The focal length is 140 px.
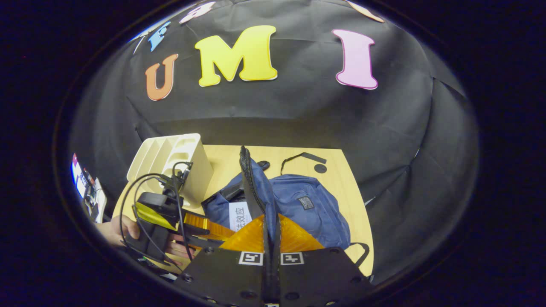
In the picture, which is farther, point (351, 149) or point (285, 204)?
point (351, 149)

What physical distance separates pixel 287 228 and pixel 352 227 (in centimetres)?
41.8

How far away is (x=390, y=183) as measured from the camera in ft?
2.079

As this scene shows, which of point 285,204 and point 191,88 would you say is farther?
point 191,88

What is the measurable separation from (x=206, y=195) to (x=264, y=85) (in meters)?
0.539

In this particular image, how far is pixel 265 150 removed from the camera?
0.703 m

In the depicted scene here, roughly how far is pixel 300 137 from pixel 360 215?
1.564 ft

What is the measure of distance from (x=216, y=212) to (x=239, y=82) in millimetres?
564

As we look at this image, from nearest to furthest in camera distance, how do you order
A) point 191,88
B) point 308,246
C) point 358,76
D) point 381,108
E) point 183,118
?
point 308,246 → point 358,76 → point 381,108 → point 191,88 → point 183,118

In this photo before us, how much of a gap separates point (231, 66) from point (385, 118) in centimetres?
71.3

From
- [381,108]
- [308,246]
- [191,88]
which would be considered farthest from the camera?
[191,88]

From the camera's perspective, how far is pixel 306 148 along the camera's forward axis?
2.334ft

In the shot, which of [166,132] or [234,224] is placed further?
[166,132]

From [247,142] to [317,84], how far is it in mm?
463

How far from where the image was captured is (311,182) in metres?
0.469

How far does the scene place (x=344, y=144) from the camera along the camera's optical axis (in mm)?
644

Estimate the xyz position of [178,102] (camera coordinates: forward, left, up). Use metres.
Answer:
(0.546, 0.484, 0.380)

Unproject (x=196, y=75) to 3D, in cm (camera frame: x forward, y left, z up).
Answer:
(45.4, 34.7, 48.8)

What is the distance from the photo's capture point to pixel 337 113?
1.676 ft

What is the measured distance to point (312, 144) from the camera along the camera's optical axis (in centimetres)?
68.7

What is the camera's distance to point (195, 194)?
416 mm

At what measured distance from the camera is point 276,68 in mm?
408

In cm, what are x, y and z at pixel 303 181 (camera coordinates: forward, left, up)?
(47.3, -11.5, -5.6)
